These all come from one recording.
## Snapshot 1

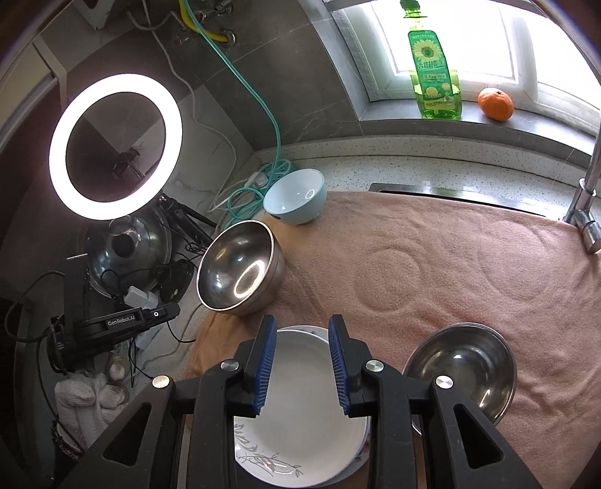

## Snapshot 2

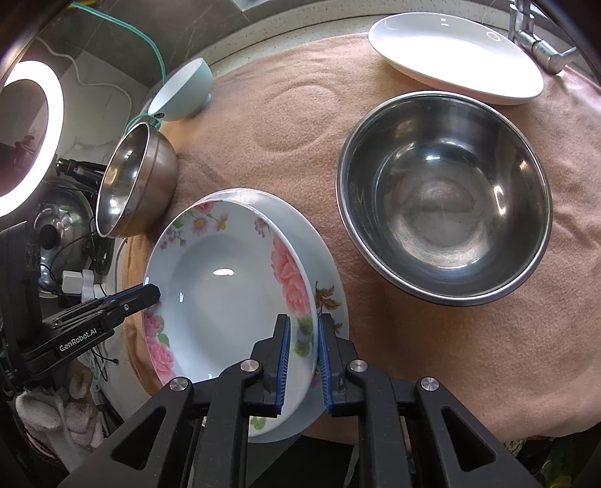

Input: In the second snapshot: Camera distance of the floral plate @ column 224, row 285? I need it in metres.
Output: Somewhere near 0.174 m.
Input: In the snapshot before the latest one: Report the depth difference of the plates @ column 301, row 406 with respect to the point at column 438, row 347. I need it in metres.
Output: by 0.057 m
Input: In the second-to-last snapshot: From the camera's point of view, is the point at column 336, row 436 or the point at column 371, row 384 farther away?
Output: The point at column 336, row 436 sits farther back.
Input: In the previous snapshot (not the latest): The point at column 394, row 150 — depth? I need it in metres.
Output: Close to 0.427 m.
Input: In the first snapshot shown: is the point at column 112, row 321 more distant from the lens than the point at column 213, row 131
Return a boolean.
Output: false
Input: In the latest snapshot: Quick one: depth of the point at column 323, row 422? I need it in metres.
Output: Roughly 0.143 m from the viewpoint.
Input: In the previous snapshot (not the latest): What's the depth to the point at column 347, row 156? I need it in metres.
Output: 0.507 m or so.
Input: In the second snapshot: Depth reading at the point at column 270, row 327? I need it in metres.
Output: I'd say 0.152 m.
